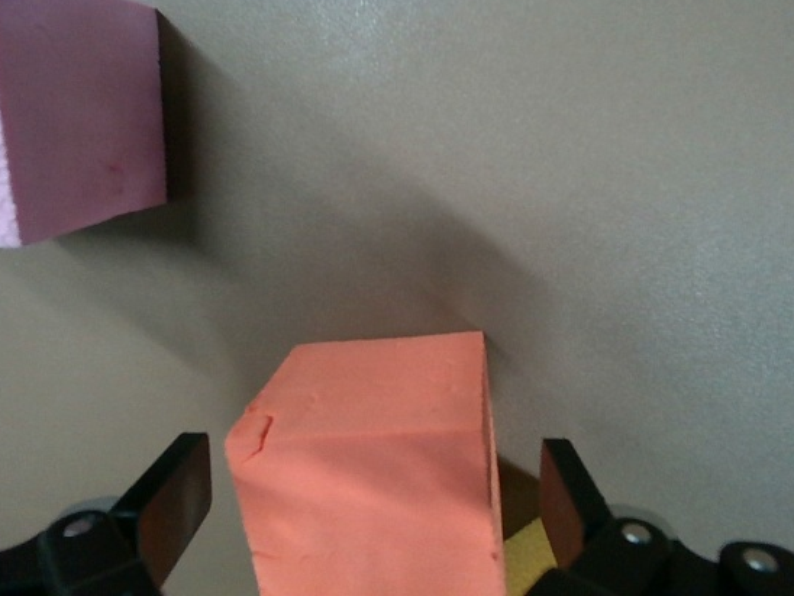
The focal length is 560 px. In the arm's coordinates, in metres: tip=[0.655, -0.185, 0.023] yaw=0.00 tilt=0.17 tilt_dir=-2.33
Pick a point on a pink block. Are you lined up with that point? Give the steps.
Pink block: at (51, 60)
Where the gripper would land: (376, 466)
Gap right in the picture ≈ -0.070 m
Gap up in the picture ≈ 0.114 m
Picture right, in the arm's axes = (cos(yaw), sin(yaw)) = (cos(0.00), sin(0.00)) = (1.000, 0.000)
Picture up, in the arm's axes = (-sin(yaw), cos(yaw)) = (0.000, 1.000)
Move = gap right × picture right + gap up × picture up = -0.070 × (1.000, 0.000) + 0.114 × (0.000, 1.000) = (-0.070, 0.114) m
New position = tip + move = (0.655, -0.185) + (-0.070, 0.114) = (0.585, -0.071) m
Length of the move = √((-0.070)² + 0.114²) = 0.134 m
Lined up (within 0.02 m)? 0.134 ≥ 0.02, so no
